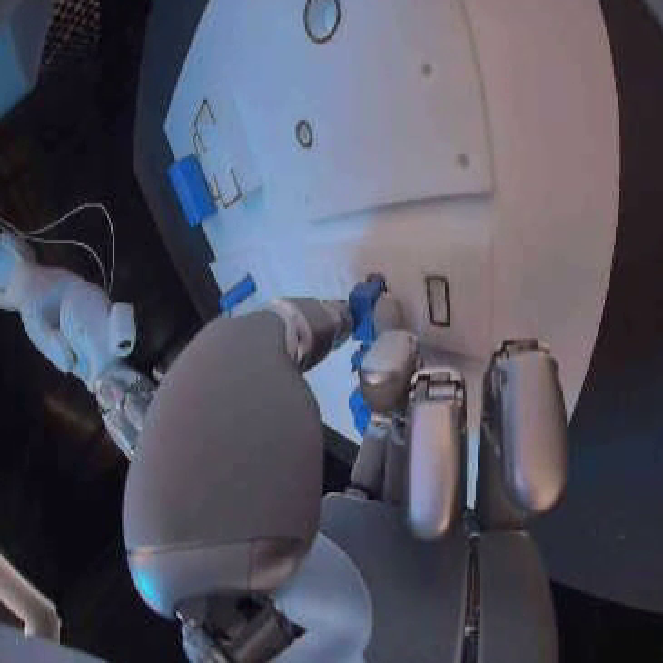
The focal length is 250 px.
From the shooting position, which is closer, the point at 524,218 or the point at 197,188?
the point at 524,218

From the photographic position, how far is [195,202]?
0.713 ft

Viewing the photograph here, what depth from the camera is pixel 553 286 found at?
3.01 inches

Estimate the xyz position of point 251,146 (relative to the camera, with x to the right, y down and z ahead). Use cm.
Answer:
(-5.7, -10.7, 15.4)

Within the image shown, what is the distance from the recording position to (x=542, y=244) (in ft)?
0.24

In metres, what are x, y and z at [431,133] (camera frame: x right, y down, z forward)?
(0.038, -0.063, 0.081)

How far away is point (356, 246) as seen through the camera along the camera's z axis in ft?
0.46

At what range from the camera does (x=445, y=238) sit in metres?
0.10

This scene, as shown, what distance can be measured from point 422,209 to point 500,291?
0.152 feet

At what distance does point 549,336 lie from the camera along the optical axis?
85 millimetres

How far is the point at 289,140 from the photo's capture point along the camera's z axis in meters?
0.13

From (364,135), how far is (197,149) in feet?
0.61

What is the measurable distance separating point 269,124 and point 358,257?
0.289ft

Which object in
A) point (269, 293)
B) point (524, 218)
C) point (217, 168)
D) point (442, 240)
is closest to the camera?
point (524, 218)

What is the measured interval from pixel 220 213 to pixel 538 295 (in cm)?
27.1

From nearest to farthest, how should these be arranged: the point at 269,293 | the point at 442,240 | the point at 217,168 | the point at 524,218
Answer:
the point at 524,218 → the point at 442,240 → the point at 217,168 → the point at 269,293

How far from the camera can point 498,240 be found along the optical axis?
86 millimetres

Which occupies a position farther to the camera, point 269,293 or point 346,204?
point 269,293

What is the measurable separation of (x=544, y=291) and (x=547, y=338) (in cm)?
1.9

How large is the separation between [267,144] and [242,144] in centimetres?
2.7

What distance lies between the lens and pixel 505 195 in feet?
0.25

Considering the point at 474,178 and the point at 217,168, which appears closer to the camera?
the point at 474,178

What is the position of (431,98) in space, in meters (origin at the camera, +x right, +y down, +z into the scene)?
(0.037, -0.071, 0.074)
